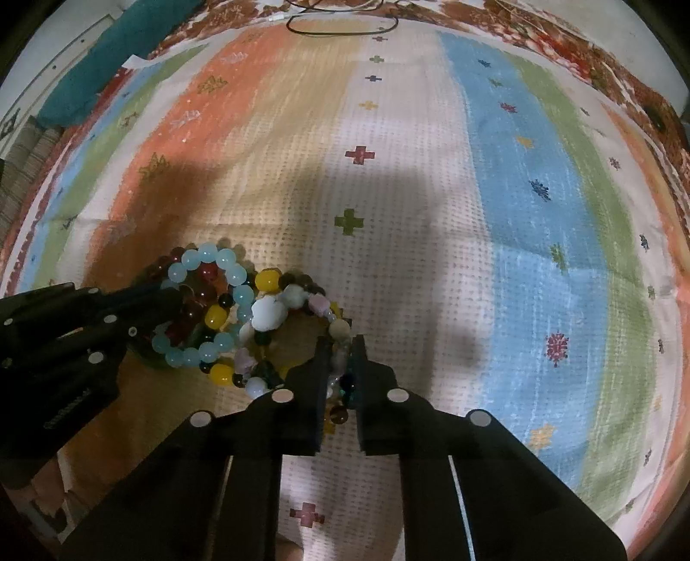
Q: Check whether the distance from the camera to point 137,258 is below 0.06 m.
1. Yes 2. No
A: 2.
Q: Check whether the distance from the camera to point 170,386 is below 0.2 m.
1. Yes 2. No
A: 1.
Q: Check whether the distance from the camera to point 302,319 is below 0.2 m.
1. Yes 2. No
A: 1.
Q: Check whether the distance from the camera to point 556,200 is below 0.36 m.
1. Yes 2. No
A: 1.
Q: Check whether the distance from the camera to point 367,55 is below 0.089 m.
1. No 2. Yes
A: 1.
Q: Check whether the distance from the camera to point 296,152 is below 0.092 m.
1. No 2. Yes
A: 1.
